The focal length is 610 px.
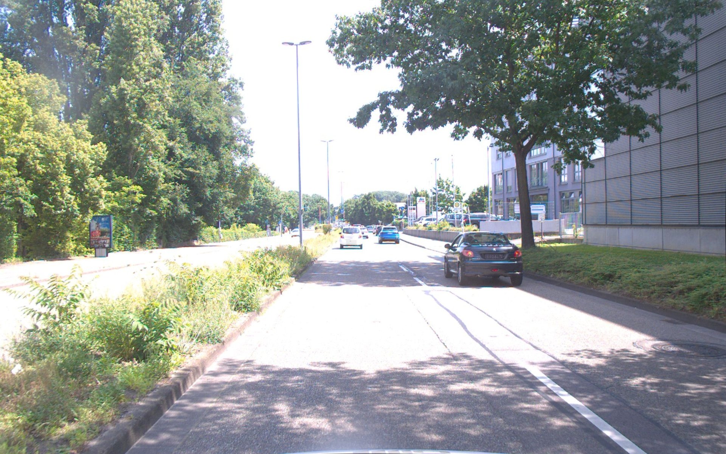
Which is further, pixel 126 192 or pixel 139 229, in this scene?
pixel 139 229

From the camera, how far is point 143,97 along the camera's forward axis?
42.9m

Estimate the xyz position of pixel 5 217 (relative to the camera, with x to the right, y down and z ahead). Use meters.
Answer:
(-16.27, -0.26, 27.35)

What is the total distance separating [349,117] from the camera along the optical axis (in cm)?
2056

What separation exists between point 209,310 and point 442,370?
328 cm

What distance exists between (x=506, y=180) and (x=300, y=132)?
49.7m

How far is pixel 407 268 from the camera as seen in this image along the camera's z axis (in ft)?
74.5

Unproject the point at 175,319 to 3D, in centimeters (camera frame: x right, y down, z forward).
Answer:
(-199, 94, 628)

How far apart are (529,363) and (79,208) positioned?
102 feet

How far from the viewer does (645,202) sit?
1080 inches

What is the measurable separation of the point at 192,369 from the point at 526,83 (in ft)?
55.8

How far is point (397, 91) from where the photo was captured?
73.4 ft

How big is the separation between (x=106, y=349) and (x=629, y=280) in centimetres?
1081

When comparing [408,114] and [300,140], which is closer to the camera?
[408,114]

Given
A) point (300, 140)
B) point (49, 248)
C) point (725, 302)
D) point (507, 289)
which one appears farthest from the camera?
point (49, 248)

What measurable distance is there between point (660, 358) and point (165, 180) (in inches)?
1780

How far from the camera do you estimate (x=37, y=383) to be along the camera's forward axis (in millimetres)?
4743

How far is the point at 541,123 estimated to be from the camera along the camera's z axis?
19.1m

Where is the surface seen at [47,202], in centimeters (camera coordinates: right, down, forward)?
(-1568, -97, 2980)

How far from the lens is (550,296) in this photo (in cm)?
1348

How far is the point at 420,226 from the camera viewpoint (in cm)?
7846

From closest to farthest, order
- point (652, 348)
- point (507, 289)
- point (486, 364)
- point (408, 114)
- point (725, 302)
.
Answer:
1. point (486, 364)
2. point (652, 348)
3. point (725, 302)
4. point (507, 289)
5. point (408, 114)

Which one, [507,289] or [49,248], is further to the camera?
[49,248]
